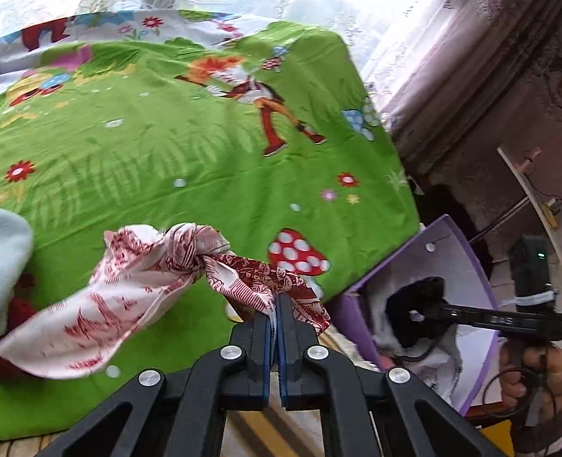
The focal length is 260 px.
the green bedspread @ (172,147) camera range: 26.3 cm
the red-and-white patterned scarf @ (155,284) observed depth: 11.7 cm
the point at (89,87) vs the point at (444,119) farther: the point at (444,119)
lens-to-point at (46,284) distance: 14.4 cm
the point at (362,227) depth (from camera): 30.7 cm
